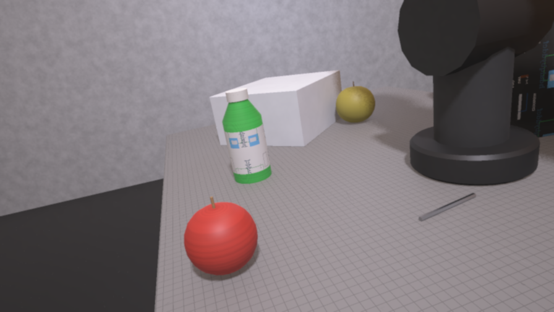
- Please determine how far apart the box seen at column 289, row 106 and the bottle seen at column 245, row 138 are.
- Around 15.0 centimetres, point to point.
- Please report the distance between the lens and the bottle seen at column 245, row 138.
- It's roughly 45.4 centimetres from the lens.
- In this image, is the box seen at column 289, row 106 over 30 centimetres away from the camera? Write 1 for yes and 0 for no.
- 1
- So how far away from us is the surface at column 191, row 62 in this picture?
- It's 273.9 centimetres away.
